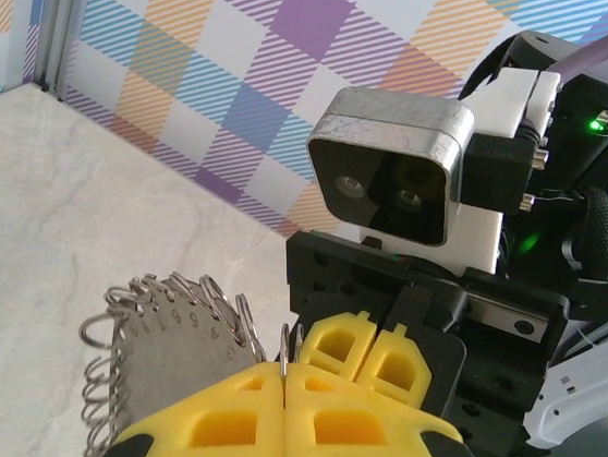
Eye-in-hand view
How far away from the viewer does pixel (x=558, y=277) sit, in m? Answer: around 0.216 m
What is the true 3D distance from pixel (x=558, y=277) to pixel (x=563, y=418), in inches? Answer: around 12.0 in
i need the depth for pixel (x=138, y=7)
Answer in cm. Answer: around 62.3 cm
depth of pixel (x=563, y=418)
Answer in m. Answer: around 0.437 m
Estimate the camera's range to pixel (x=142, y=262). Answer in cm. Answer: around 53.0 cm
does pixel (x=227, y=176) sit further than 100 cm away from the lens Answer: no
